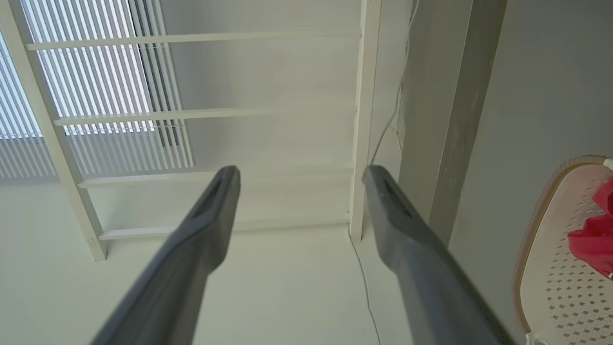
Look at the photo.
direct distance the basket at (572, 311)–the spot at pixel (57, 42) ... 44.8 in
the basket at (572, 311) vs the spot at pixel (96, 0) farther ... The spot at pixel (96, 0)
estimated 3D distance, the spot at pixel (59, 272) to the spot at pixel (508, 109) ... 53.1 in
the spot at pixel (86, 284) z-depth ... 39.4 in
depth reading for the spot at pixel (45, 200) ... 42.5 in
